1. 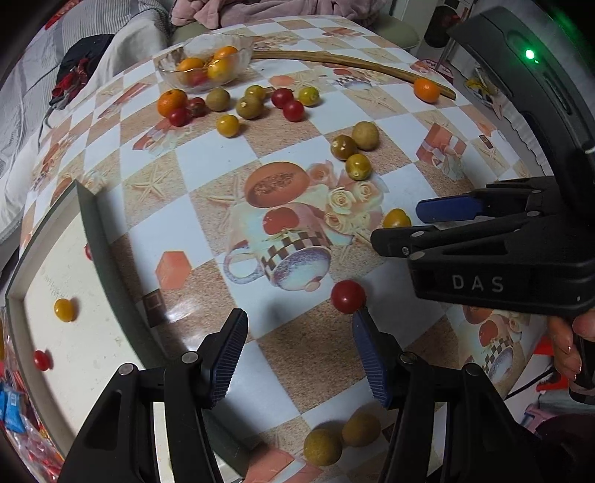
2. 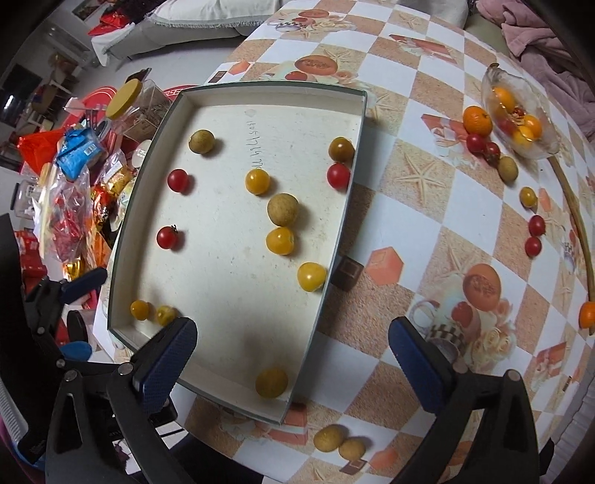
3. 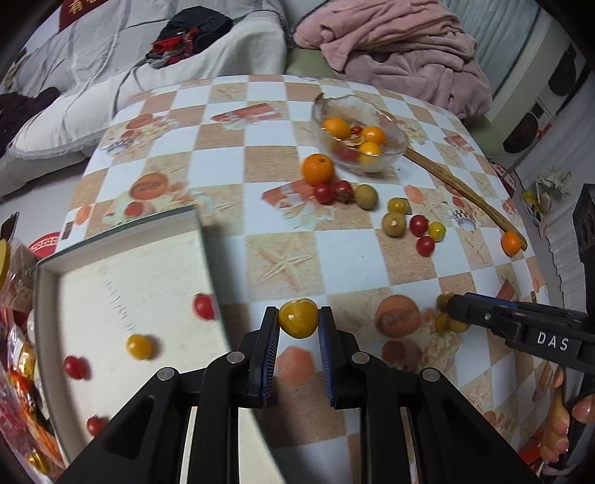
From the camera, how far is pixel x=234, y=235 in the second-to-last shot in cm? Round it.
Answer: 20 cm
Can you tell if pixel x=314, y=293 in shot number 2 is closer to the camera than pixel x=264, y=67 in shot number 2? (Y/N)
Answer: Y
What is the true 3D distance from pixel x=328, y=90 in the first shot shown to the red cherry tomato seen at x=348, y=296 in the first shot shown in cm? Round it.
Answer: 23 cm
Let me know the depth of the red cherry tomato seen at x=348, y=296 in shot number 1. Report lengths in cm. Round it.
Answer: 14 cm
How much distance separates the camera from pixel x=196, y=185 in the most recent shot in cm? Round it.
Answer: 23 cm
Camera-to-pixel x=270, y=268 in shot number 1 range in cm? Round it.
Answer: 16 cm
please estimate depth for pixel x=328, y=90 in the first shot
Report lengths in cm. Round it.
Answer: 22 cm
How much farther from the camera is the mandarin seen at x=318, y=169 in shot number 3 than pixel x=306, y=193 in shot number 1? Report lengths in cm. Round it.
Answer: 5 cm
